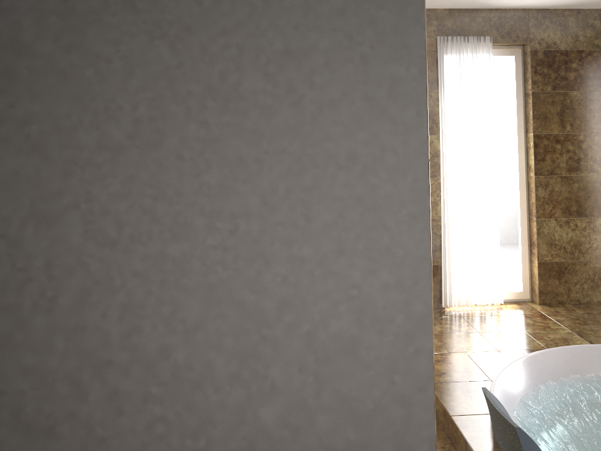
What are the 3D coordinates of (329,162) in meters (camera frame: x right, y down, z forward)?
(0.03, -0.07, 0.59)

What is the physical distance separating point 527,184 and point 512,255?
213 cm

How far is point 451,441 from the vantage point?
2.80 metres

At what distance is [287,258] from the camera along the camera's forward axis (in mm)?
600

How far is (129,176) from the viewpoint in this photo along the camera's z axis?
1.89ft

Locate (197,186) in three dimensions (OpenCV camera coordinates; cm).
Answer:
(-11, -4, 58)

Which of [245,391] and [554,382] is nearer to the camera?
[245,391]

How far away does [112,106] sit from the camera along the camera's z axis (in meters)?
0.56

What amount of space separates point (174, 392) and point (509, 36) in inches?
178

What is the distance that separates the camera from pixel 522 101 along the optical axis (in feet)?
14.8

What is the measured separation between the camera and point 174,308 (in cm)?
60

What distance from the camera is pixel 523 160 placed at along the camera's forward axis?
4.61 m

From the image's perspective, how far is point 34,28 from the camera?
0.54m

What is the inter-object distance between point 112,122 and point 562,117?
15.3 feet

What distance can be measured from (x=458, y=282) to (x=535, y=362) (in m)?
1.40

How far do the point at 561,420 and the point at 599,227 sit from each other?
2415 mm

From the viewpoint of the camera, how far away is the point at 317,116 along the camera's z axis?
58 centimetres

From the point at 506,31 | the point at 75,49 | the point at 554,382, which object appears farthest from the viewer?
the point at 506,31

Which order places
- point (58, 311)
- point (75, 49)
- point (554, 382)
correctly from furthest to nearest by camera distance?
point (554, 382), point (58, 311), point (75, 49)

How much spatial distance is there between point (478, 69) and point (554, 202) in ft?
4.24

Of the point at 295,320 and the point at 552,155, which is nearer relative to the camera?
the point at 295,320

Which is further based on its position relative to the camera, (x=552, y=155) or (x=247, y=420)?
(x=552, y=155)

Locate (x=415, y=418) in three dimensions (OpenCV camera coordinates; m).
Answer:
(0.12, 0.20, 0.64)
